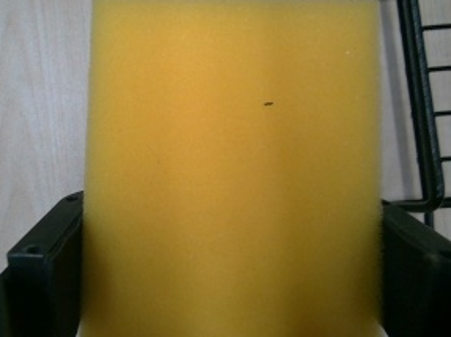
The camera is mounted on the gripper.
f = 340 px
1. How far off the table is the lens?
The camera is at 16.4 cm.
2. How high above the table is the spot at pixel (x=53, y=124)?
Its height is 0.0 cm.
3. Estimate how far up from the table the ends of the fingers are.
The tips are 5.1 cm up.
